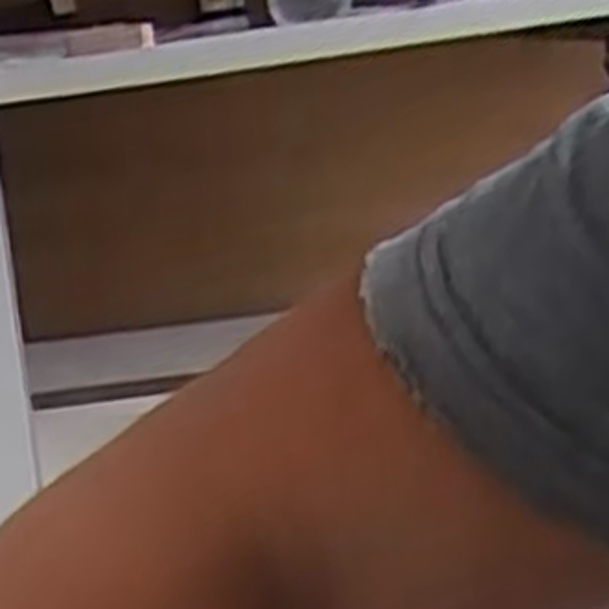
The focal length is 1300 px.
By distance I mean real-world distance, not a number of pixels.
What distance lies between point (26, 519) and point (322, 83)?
3.770 feet

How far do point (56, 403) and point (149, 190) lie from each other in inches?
12.48

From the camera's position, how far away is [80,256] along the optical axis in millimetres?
1434

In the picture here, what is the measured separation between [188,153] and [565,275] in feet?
3.861

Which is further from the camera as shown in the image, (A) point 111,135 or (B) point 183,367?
(A) point 111,135

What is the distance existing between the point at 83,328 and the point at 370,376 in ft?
3.976

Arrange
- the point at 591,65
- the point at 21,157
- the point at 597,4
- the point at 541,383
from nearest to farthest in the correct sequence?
the point at 541,383 → the point at 597,4 → the point at 21,157 → the point at 591,65

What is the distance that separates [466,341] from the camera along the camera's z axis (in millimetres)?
272

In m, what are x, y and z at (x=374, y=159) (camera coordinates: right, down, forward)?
(0.076, -0.161, 1.464)

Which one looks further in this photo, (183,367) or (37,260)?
(37,260)

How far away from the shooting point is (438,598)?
10.67 inches

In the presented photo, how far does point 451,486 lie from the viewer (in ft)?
0.871

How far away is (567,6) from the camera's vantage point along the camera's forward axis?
1.106 m

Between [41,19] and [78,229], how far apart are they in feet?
0.814

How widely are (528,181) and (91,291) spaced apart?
1.191m

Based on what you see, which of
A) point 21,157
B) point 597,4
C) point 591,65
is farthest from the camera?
point 591,65

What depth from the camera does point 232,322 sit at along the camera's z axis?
138.7cm

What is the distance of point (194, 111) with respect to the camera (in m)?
1.392

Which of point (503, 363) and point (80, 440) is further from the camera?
point (80, 440)

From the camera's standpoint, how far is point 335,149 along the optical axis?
1455 millimetres

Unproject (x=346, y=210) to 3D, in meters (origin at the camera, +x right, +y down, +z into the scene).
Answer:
(0.047, -0.107, 1.501)

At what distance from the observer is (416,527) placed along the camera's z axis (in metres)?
0.267

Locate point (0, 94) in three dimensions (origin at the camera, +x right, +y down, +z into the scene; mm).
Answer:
(-255, -176, 1082)
